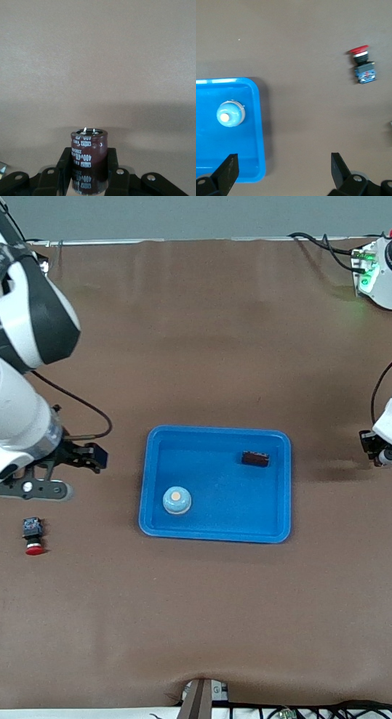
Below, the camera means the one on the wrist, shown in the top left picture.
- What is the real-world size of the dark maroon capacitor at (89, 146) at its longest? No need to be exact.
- 2 inches
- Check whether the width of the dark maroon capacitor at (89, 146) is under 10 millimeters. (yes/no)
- no
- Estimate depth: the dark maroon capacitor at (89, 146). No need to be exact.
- 5 inches
